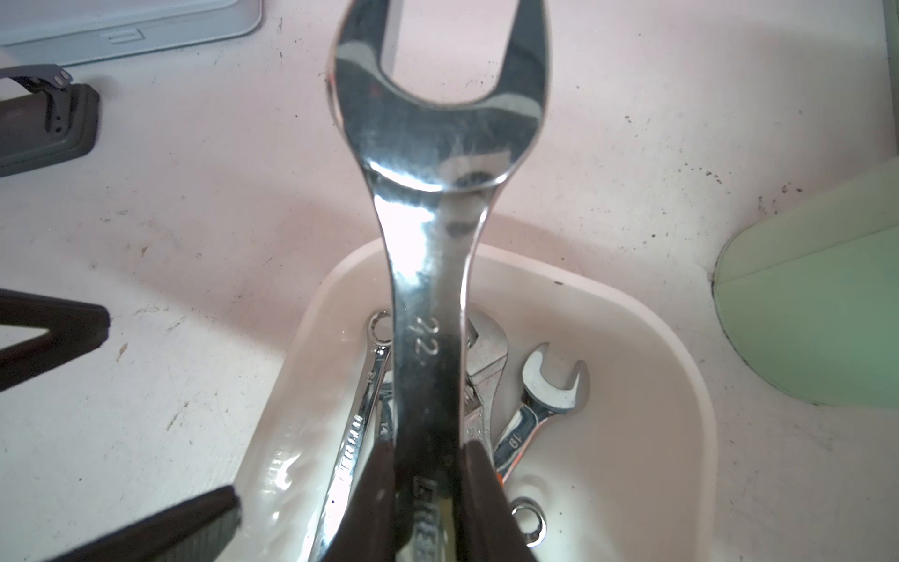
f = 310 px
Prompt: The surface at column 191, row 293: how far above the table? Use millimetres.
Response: 0

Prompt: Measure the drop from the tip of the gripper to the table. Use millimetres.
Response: 88

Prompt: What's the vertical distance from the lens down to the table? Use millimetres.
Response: 194

